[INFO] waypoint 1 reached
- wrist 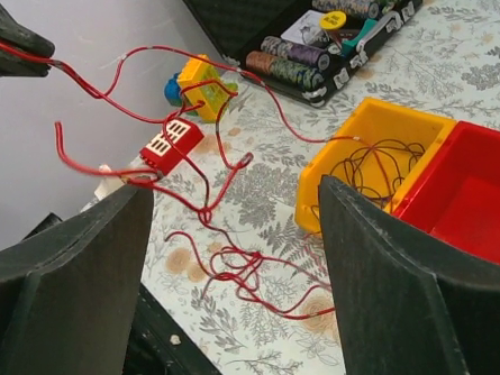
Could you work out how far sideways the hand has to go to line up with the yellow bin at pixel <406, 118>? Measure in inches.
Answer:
7.9 to the right
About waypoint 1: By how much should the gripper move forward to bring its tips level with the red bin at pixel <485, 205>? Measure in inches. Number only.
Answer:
6.5
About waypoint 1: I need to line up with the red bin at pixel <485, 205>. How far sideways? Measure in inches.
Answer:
10.7 to the right
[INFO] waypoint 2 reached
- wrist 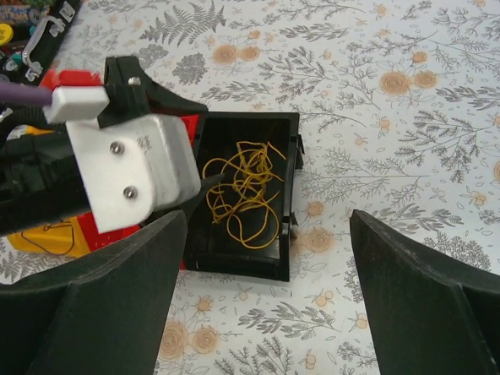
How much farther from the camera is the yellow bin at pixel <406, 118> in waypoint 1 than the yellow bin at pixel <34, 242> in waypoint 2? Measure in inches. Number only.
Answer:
4.4
